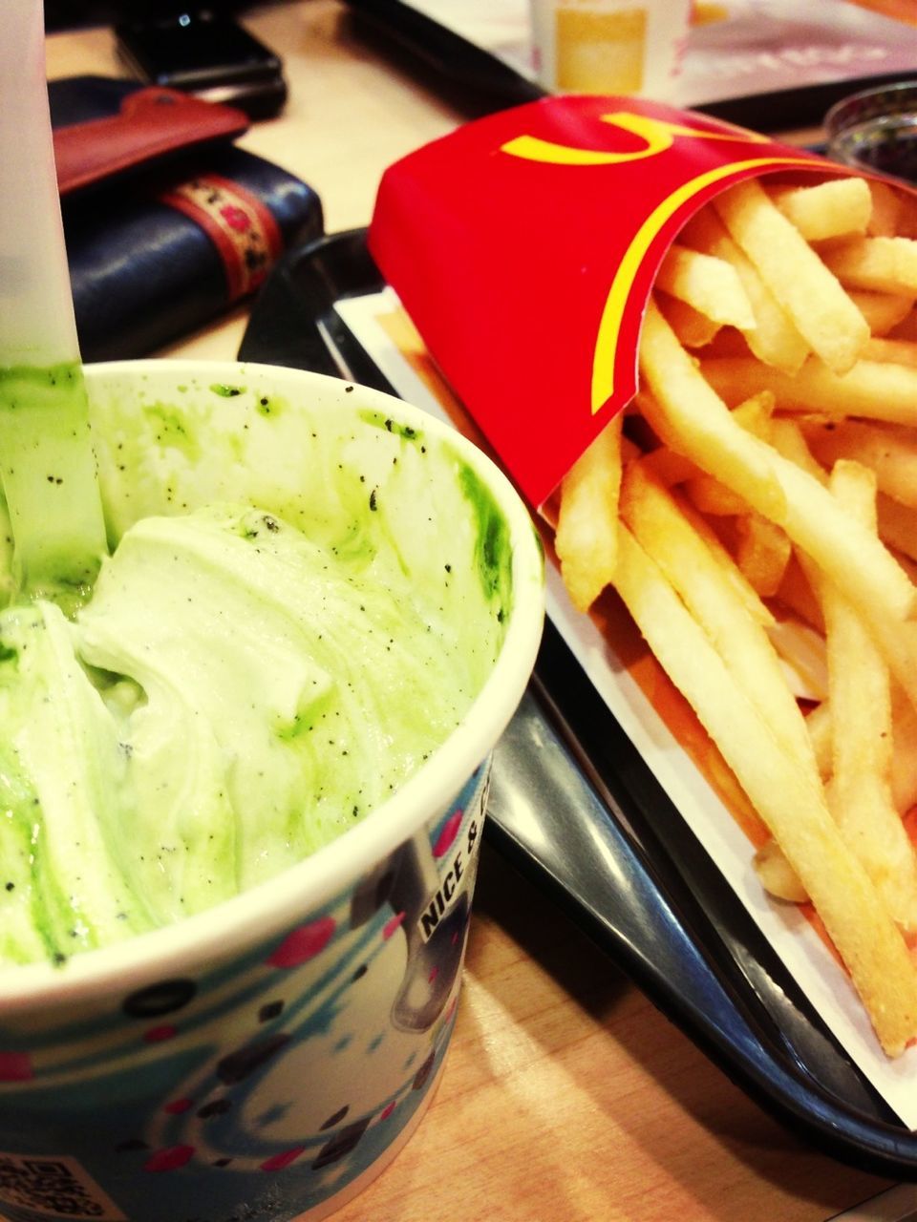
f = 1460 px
### Please tell me the depth of the red fry carton seen at [549, 257] as seen from the camera. Round it. Answer in a sentence.
The range from the camera to the red fry carton seen at [549, 257] is 38cm.

### which is deeper the leather wallet seen at [162, 212] or the black phone seen at [205, 60]
Answer in a sentence.
Comparing how far the leather wallet seen at [162, 212] and the black phone seen at [205, 60] are from the camera, the farther is the black phone.

### Can you tell how far the salted potato fry seen at [716, 606] is from the camera? Round it. Answer in a sentence.
From the viewpoint of this photo, the salted potato fry seen at [716, 606] is 33cm away.

### Let me know the depth of the spot at pixel [743, 984]. Round it. Answer in a sentence.
The image puts the spot at pixel [743, 984] at a depth of 30cm.

### how far between the red fry carton seen at [549, 257] and the leather wallet seen at [162, 212]
Round it. Answer in a sentence.
The segment joining the red fry carton seen at [549, 257] and the leather wallet seen at [162, 212] has a length of 16cm.

